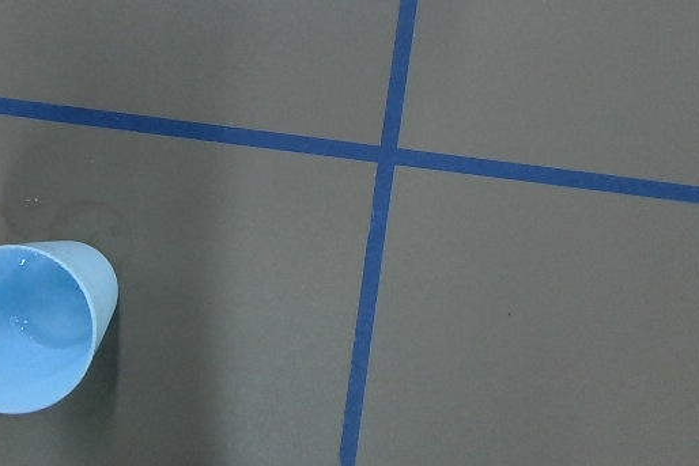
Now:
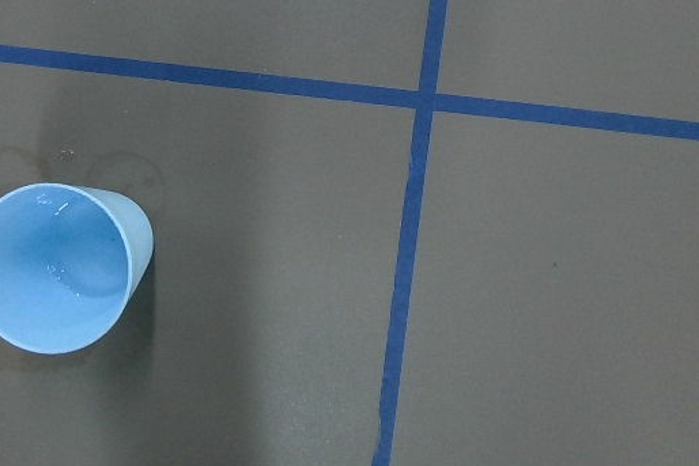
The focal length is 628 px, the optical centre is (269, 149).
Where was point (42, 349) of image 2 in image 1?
[5, 410]
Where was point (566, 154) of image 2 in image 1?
[520, 208]
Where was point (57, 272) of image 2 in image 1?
[21, 321]
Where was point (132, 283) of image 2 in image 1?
[96, 338]
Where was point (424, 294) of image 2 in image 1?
[384, 342]
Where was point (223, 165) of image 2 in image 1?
[189, 215]
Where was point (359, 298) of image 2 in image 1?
[321, 346]
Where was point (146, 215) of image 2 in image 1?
[111, 265]
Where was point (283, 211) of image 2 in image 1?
[248, 261]
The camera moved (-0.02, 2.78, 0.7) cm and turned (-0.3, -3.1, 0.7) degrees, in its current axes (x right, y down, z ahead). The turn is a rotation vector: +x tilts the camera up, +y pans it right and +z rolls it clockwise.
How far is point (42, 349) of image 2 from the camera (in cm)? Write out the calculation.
In image 1: (5, 410)
Lens distortion: small
Corrected for the turn = (5, 410) rotated by (0.3, 3.1, -0.7) degrees = (48, 404)
Parallax in y = 404 - 349 = 55 px
Pixels from centre = 404 - 149 = 255 px
Depth = (focal length · move down - pixels from centre · move ahead) / parallax = (628 · 2.78 - 255 · 0.7) / 55 = (1745.84 - 178.5) / 55 = 1567.34 / 55 = 28.5 cm
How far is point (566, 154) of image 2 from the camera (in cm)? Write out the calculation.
In image 1: (520, 208)
Lens distortion: small
Corrected for the turn = (520, 208) rotated by (0.3, 3.1, -0.7) degrees = (561, 203)
Parallax in y = 203 - 154 = 49 px
Pixels from centre = 203 - 149 = 54 px
Depth = (focal length · move down - pixels from centre · move ahead) / parallax = (628 · 2.78 - 54 · 0.7) / 49 = (1745.84 - 37.8) / 49 = 1708.04 / 49 = 34.9 cm
